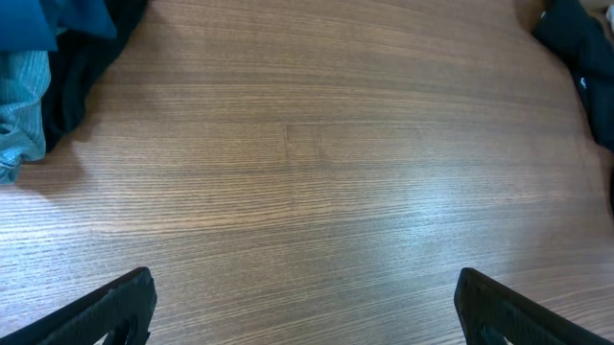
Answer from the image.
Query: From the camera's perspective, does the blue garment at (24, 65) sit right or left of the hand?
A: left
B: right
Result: A
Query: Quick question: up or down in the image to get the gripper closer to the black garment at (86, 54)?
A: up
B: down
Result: A
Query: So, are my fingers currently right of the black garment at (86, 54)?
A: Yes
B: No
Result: A
